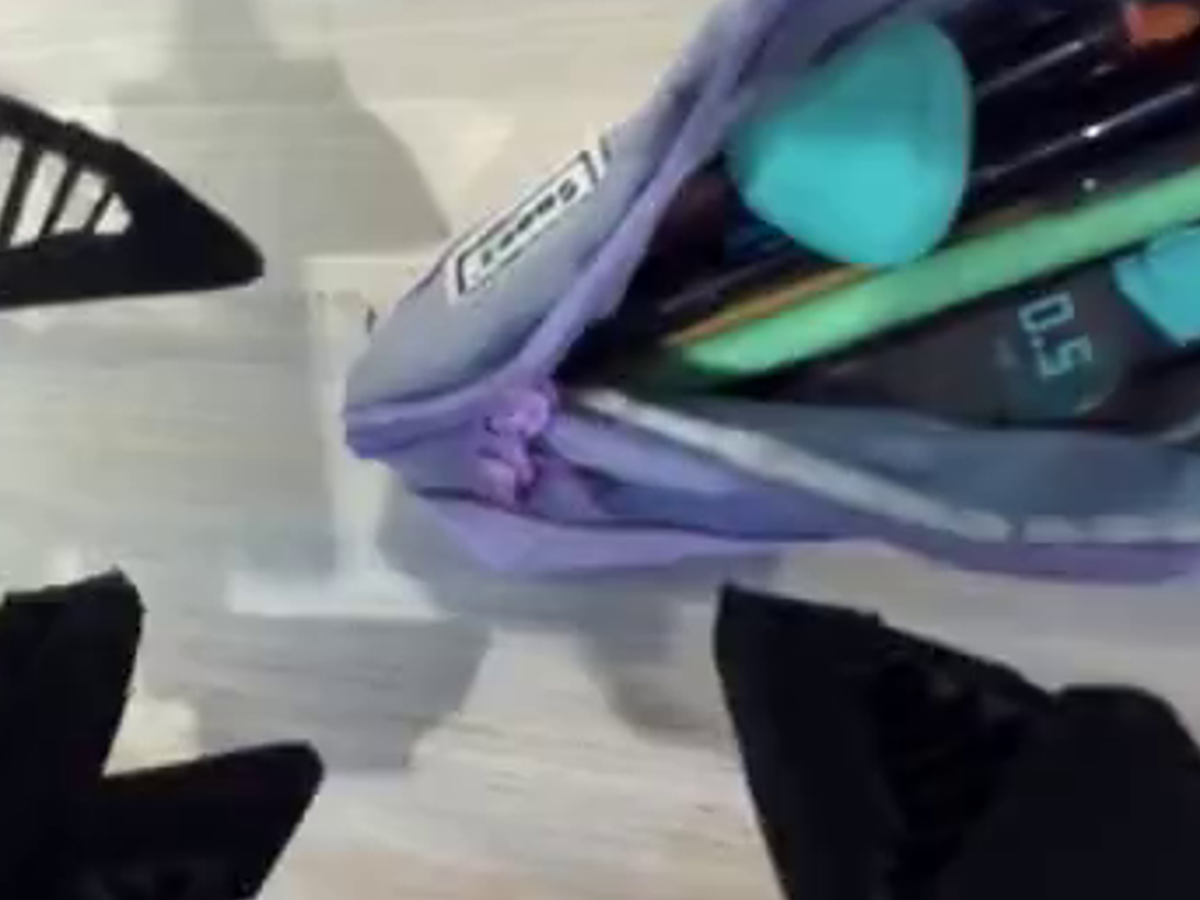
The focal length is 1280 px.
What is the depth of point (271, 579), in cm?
34.1
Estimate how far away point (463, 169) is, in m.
0.29
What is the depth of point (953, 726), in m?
0.14
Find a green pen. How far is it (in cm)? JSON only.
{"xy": [1044, 246], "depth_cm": 21.6}
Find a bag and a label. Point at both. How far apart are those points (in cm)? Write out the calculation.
Bag: pixel (935, 499), depth ≈ 19.0 cm
Label: pixel (530, 218), depth ≈ 23.6 cm
Gap in the image plane ≈ 7.7 cm
Depth gap = 23.6 − 19.0 = 4.6 cm
Total distance = √(gap in the image plane² + depth gap²) = √(7.7² + 4.6²) = 9.0 cm
